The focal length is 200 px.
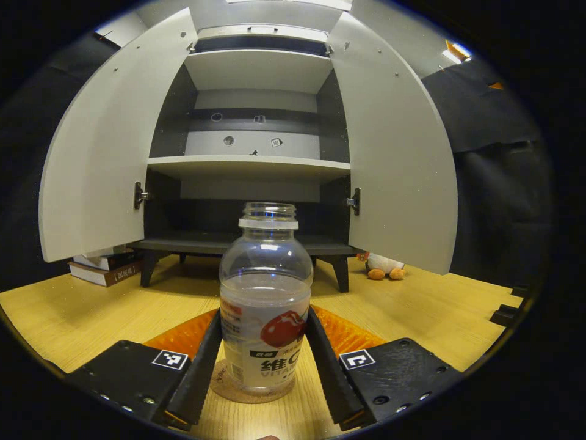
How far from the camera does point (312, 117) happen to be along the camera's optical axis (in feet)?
2.13

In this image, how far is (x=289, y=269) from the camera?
0.10 metres

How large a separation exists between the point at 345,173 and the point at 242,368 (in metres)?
0.45

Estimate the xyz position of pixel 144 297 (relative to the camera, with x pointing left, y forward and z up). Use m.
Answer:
(0.294, 0.283, -0.181)

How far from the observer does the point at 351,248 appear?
0.38m

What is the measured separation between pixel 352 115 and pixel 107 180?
513 millimetres

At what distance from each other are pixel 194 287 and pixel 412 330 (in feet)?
1.52

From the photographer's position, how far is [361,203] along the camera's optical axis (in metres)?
0.38

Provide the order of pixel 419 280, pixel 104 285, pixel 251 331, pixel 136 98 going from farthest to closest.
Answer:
pixel 419 280 → pixel 104 285 → pixel 136 98 → pixel 251 331

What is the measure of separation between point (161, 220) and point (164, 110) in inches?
12.95

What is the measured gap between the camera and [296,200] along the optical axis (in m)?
0.62

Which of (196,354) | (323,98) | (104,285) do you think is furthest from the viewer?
(323,98)

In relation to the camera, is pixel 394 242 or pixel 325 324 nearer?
pixel 325 324

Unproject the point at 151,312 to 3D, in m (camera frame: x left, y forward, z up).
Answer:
(0.240, 0.237, -0.186)

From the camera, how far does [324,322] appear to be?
108mm

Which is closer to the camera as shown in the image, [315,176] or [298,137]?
[315,176]

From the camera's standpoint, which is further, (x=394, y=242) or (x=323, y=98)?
(x=323, y=98)

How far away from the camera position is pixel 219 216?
1.940 ft

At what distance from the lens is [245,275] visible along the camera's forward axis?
0.316ft

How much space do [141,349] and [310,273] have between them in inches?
4.16

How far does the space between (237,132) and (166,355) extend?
0.70 meters

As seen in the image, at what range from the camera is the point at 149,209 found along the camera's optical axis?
13.48 inches

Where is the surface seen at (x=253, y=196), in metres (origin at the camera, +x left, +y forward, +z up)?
(0.125, 0.600, 0.085)
